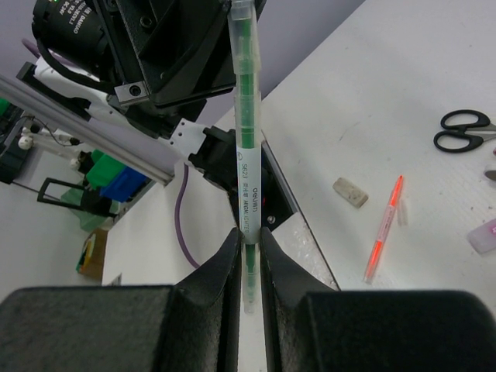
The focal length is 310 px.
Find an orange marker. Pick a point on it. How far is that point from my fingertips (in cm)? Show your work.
Where the fingertips would meet: pixel (251, 227), depth ≈ 14.9 cm
Orange marker: pixel (388, 217), depth ≈ 37.5 cm
Ahead = object depth − fingertip depth = 37.5 − 14.9 = 22.6 cm
Right of the fingertips ≈ 16.8 cm
Down from the fingertips ≈ 1.5 cm
Total distance = √(ahead² + right² + down²) = √(22.6² + 16.8² + 1.5²) = 28.2 cm
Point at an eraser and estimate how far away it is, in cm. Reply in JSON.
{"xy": [357, 197], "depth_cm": 41.4}
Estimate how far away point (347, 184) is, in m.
0.435
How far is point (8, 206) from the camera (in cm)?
234.5
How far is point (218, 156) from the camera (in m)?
0.453
